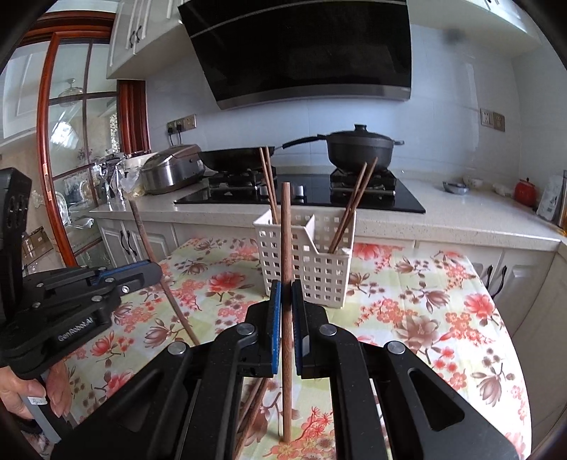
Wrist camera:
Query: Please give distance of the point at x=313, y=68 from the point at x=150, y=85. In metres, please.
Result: Roughly 1.239m in a straight line.
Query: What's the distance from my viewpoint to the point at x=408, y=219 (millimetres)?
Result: It's 444mm away.
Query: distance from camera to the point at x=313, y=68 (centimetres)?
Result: Approximately 69.5cm.
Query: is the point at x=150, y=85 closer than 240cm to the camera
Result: yes
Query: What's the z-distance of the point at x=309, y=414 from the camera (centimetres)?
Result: Approximately 18.7cm.
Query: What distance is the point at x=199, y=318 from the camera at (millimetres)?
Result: I'd say 343mm.
